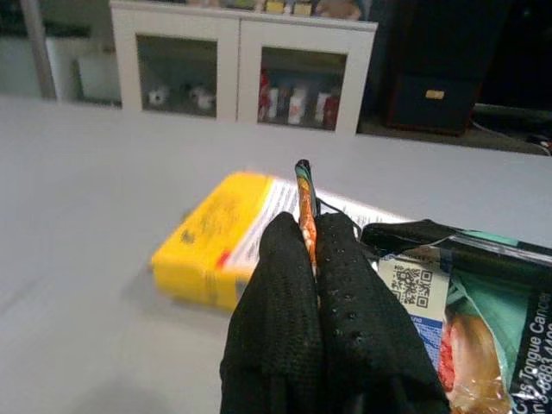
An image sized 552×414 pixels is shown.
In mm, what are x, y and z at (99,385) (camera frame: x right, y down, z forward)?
(-76, 79, 151)

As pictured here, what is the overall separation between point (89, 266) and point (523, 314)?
224mm

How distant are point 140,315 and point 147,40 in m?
1.001

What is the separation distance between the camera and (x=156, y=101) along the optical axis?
108.4 centimetres

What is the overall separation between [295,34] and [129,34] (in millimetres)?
454

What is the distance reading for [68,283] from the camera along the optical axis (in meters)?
0.205

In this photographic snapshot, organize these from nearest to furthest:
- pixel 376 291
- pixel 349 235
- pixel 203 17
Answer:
pixel 376 291 < pixel 349 235 < pixel 203 17

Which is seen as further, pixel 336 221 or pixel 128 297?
pixel 128 297

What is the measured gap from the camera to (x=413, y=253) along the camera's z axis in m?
0.112

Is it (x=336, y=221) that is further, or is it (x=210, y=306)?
(x=210, y=306)

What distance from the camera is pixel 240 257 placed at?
19.2 cm

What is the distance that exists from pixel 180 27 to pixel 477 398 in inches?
41.09

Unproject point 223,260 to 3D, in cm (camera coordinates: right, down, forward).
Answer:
(-2.7, 2.9, 18.9)

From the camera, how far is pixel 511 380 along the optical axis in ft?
0.318

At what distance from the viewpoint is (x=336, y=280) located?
0.220 ft

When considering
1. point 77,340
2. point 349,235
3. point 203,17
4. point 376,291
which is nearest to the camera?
point 376,291

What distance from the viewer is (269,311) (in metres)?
0.061

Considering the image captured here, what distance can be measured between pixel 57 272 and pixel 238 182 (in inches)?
5.10

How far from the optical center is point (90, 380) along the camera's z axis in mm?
153

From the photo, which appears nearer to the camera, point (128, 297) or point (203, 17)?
point (128, 297)

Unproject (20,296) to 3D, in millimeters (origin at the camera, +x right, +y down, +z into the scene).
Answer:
(-141, 50, 193)

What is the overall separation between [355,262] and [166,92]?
1143 mm

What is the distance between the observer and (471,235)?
108mm
